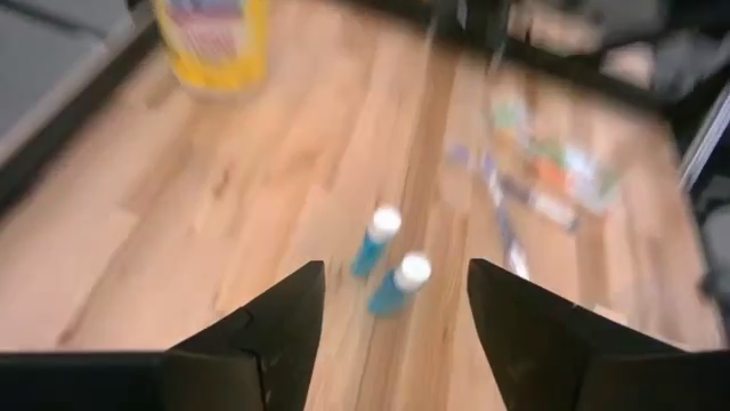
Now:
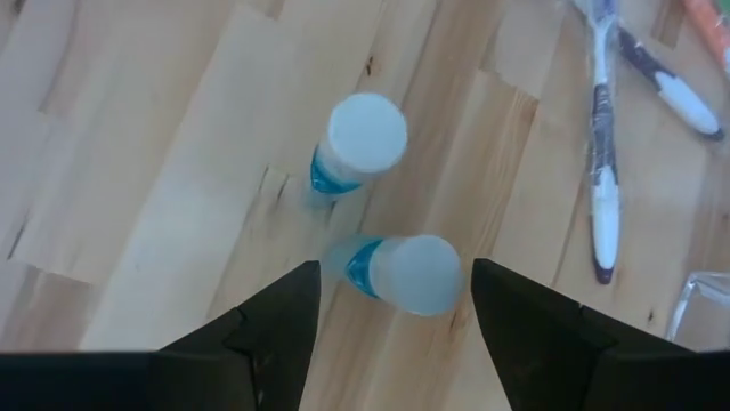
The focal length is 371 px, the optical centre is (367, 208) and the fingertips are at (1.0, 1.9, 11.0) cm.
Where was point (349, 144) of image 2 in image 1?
[380, 223]
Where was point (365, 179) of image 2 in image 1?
[389, 238]
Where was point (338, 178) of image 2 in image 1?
[373, 240]
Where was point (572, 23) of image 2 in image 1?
[476, 179]
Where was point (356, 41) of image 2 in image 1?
[369, 192]
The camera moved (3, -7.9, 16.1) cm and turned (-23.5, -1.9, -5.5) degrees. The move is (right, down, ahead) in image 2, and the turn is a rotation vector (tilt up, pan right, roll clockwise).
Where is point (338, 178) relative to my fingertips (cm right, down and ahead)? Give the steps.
Match in image 1: (373, 240)
Lens distortion: small
Corrected for the turn = (373, 240) rotated by (23.5, 1.9, 5.5) degrees = (390, 85)
Parallax in y = 85 - 178 = -93 px
Pixels from centre = 85 - 208 = -123 px
Depth = (focal length * move down - pixels from centre * move ahead) / parallax = (371 * (-7.9) - (-123) * 16.1) / (-93) = (-2930.9 - (-1980.3)) / (-93) = -950.6 / (-93) = 10.2 cm
Right of the camera = (x - centre x) * depth / focal length = (338 - 367) * 10.2 / 371 = -0.8 cm
Down from the camera = (y - centre y) * depth / focal length = (178 - 208) * 10.2 / 371 = -0.8 cm
From the fingertips = (right, down, depth) - fingertips = (-0.8, -0.8, 10.2) - (1.0, 1.9, 11.0) = (-1.8, -2.7, -0.8) cm
Between the fingers? no
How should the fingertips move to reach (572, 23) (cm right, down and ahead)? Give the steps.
Match in image 1: (476, 179)
Lens distortion: small
Corrected for the turn = (476, 179) rotated by (23.5, 1.9, 5.5) degrees = (515, 23)
Parallax in x = 515 - 572 = -57 px
Pixels from centre = 515 - 367 = 148 px
Depth = (focal length * move right - pixels from centre * move ahead) / parallax = (371 * 3 - 148 * 16.1) / (-57) = (1113 - 2382.8) / (-57) = -1269.8 / (-57) = 22.3 cm
Right of the camera ~ 12.5 cm
Down from the camera ~ -11.3 cm
From the fingertips = (right, down, depth) - fingertips = (12.5, -11.3, 22.3) - (1.0, 1.9, 11.0) = (11.5, -13.2, 11.3) cm
Between the fingers? no
